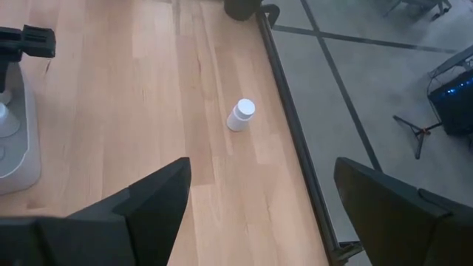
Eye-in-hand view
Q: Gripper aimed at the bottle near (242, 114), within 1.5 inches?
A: No
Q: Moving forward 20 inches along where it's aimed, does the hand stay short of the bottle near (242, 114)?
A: No
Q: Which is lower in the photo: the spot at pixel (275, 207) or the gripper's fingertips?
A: The spot at pixel (275, 207)
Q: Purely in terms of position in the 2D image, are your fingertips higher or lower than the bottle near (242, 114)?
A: Lower
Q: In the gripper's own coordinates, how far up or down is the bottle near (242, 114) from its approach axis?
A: Down 2.9 inches
